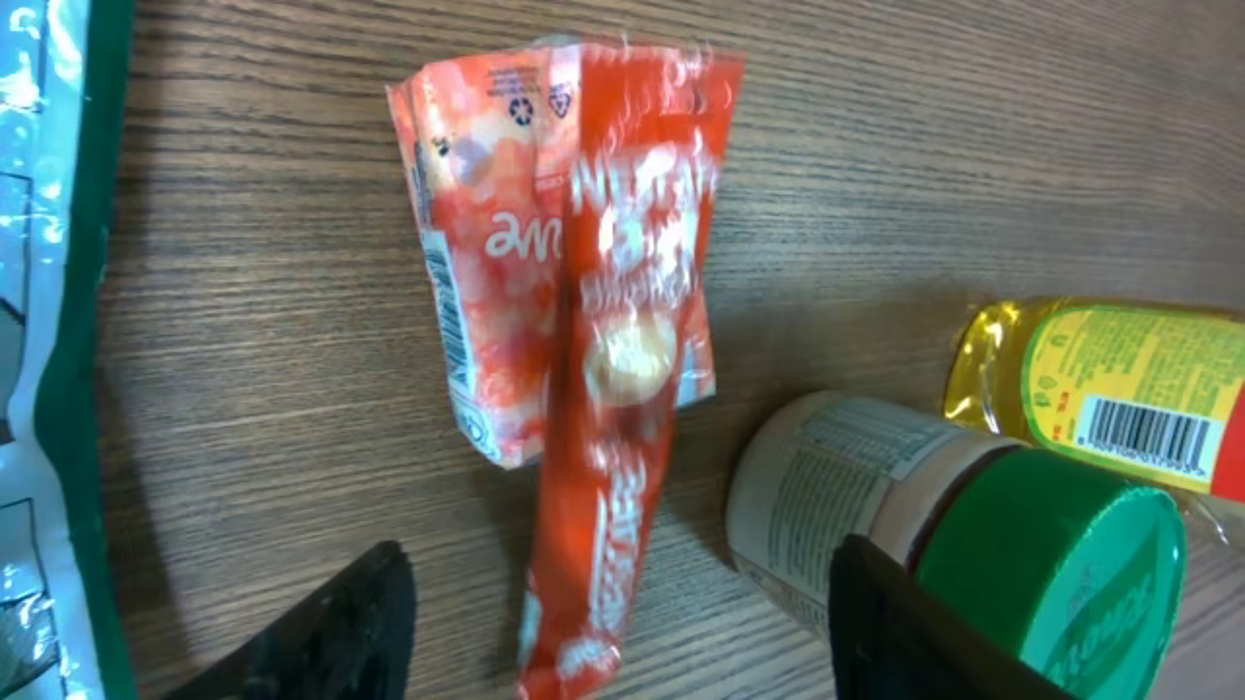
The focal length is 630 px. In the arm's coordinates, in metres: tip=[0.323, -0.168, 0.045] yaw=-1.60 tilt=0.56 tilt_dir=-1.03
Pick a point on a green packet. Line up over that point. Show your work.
Green packet: at (67, 37)
Going straight down, the gripper lands at: (539, 496)
Gap right in the picture: about -0.065 m
Gap up in the picture: about 0.077 m
Picture right, in the arm's axes = (cos(yaw), sin(yaw)) = (cos(-1.60), sin(-1.60)) = (-0.029, -1.000)
Picture up, in the arm's axes = (-sin(yaw), cos(yaw)) = (1.000, -0.029)
Move = gap right * picture right + gap up * picture up = -0.065 * (-0.029, -1.000) + 0.077 * (1.000, -0.029) = (0.079, 0.063) m
New position = tip + move = (0.323, -0.168) + (0.079, 0.063) = (0.402, -0.105) m
Distance to move = sqrt(0.079^2 + 0.063^2) = 0.101 m
Lined up to begin with (within 0.02 m)? 0.101 >= 0.02, so no
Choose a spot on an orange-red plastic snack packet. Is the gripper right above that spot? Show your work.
Orange-red plastic snack packet: at (658, 90)
Going straight down, the gripper lands at: (539, 496)
Gap right in the picture: about 0.014 m
Gap up in the picture: about 0.073 m
Picture right, in the arm's axes = (cos(yaw), sin(yaw)) = (cos(-1.60), sin(-1.60)) = (-0.029, -1.000)
Picture up, in the arm's axes = (-sin(yaw), cos(yaw)) = (1.000, -0.029)
Move = gap right * picture right + gap up * picture up = 0.014 * (-0.029, -1.000) + 0.073 * (1.000, -0.029) = (0.073, -0.016) m
New position = tip + move = (0.323, -0.168) + (0.073, -0.016) = (0.396, -0.184) m
Distance to move = sqrt(0.073^2 + (-0.016)^2) = 0.075 m
Lined up (within 0.02 m)? 0.075 >= 0.02, so no
